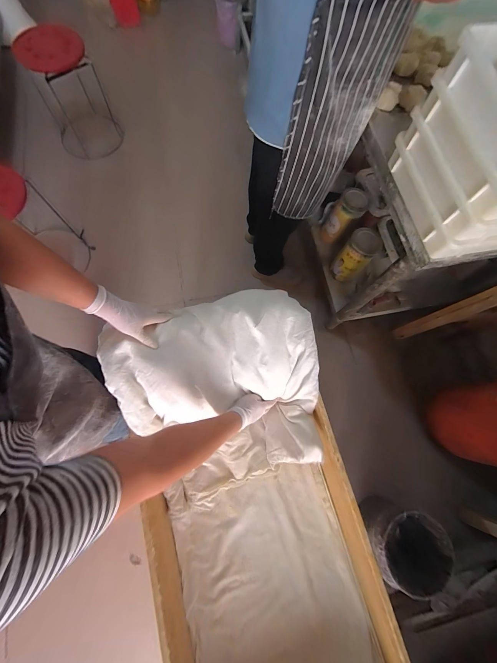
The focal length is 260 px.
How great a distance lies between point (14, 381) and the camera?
0.242 m

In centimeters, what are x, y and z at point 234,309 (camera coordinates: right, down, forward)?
(-3.0, -4.9, 57.3)

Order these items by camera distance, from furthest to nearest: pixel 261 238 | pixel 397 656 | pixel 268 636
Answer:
1. pixel 261 238
2. pixel 268 636
3. pixel 397 656

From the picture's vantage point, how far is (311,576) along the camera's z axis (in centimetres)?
62.5

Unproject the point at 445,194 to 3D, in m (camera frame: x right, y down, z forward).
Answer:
(0.377, -0.262, 0.490)

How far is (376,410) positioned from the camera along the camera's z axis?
1.356 m

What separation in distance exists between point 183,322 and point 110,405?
38.0cm

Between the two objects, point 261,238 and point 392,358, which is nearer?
point 261,238

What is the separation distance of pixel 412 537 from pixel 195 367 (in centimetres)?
118.9

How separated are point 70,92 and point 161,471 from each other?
2.447 metres

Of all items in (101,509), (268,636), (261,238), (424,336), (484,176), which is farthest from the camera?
(424,336)

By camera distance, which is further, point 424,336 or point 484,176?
point 424,336

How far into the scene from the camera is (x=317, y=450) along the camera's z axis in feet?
1.752

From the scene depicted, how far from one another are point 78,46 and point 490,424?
267.1 cm

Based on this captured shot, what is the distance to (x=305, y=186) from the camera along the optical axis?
2.582 feet

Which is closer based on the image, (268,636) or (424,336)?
(268,636)

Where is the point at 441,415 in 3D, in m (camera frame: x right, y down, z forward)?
(0.899, 0.392, 1.191)

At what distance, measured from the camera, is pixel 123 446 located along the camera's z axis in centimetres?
34.5

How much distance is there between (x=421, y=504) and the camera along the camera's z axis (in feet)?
3.654

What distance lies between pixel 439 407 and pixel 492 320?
0.461 m

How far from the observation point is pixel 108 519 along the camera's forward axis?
25.6 centimetres

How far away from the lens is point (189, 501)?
598 mm

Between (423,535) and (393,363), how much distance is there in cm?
74.0
